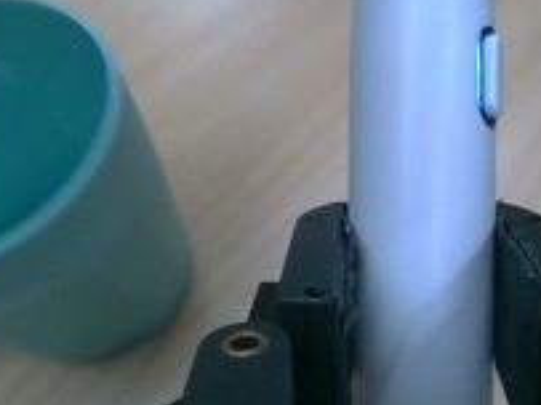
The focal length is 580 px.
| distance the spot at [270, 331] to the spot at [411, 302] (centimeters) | 2.6 |
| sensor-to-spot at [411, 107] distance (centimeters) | 8.7 |
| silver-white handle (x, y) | [422, 230] |
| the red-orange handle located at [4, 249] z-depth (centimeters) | can't see any red-orange handle |
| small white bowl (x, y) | not in this picture |
